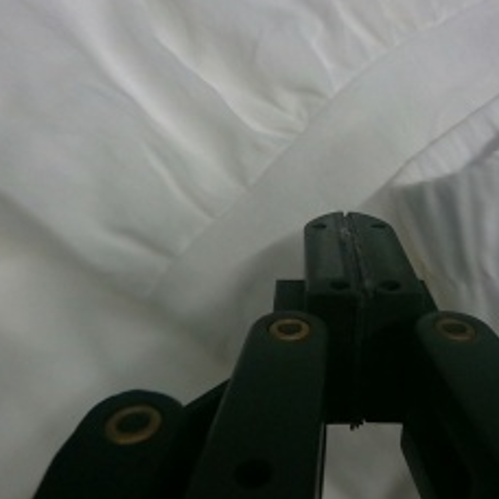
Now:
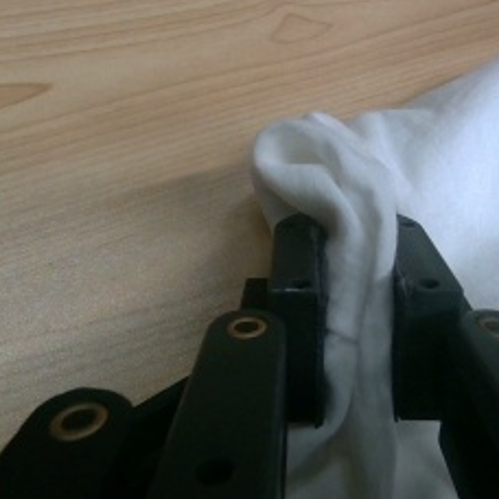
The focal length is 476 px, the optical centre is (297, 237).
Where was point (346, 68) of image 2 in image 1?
[54, 80]
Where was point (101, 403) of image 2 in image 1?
on the gripper
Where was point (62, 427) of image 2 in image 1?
on the gripper
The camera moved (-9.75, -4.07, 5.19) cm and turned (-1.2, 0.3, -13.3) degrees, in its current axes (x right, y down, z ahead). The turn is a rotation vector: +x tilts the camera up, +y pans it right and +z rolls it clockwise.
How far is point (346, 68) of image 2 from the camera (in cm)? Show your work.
Same point in image 1: (54, 80)
Lens distortion: small
Corrected for the turn = (54, 80) rotated by (1.2, -0.3, 13.3) degrees = (93, 16)
Parallax in x = 93 - 346 = -253 px
Pixels from centre = 93 - 297 = -204 px
Depth = (focal length * move right - pixels from centre * move ahead) / parallax = (476 * (-9.75) - (-204) * 5.19) / (-253) = (-4641 - (-1058.76)) / (-253) = -3582.24 / (-253) = 14.2 cm
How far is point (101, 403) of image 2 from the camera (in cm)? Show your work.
Same point in image 1: it moves with the camera, so can't triangulate
Depth by eye: about 6.0 cm
